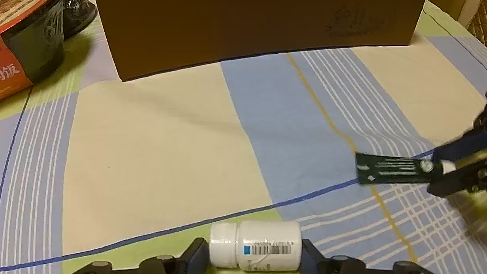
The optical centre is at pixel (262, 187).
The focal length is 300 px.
Q1. I need the 3D location of the white pill bottle in the camera's coordinate frame (x right, y up, z backward). What is it in millimeters?
A1. -2, -36, -145

